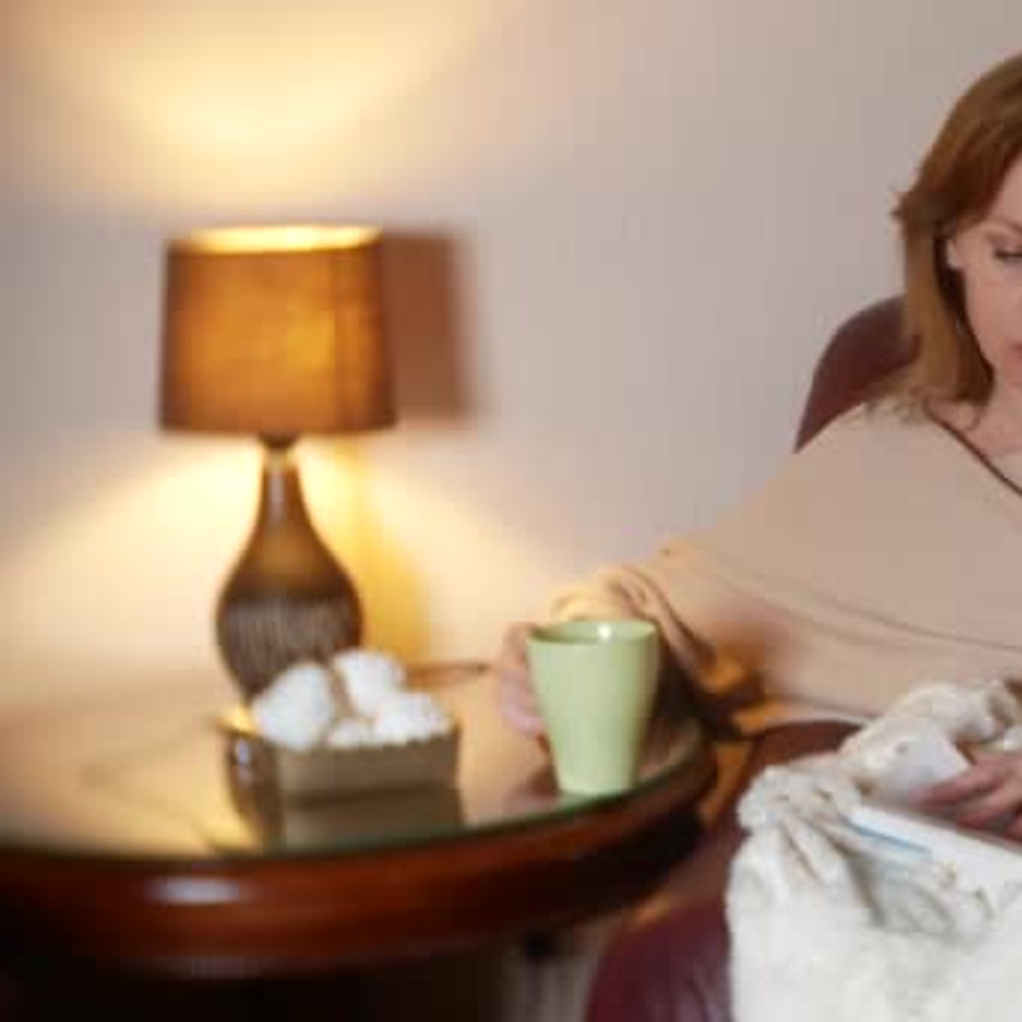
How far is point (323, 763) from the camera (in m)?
2.545
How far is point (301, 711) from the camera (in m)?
2.543
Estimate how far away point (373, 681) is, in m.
2.580
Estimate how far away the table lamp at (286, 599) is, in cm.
274.0
